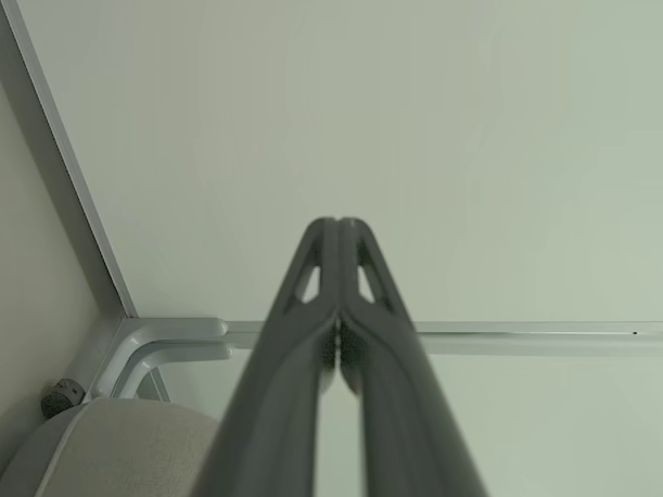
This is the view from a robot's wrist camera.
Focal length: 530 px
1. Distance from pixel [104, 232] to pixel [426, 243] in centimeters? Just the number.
49.8
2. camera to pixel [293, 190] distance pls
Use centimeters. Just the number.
75.0
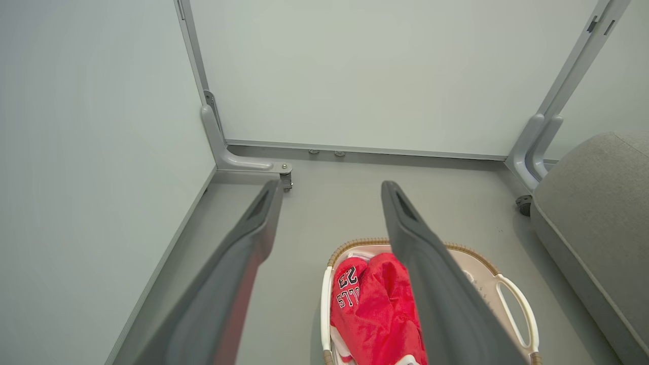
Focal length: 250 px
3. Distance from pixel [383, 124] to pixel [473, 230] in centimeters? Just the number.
38.5
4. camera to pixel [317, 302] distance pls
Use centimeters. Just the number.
50.6
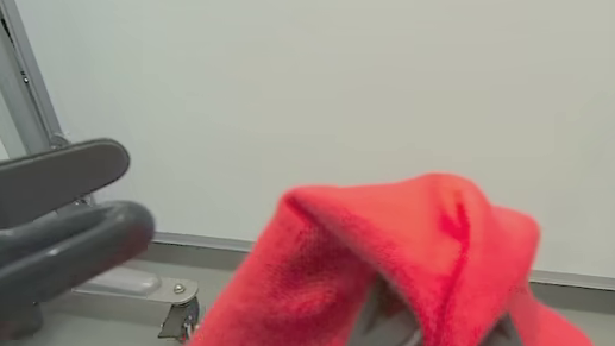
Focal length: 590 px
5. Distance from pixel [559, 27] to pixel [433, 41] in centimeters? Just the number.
13.8
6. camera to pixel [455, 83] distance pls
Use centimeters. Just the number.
66.2
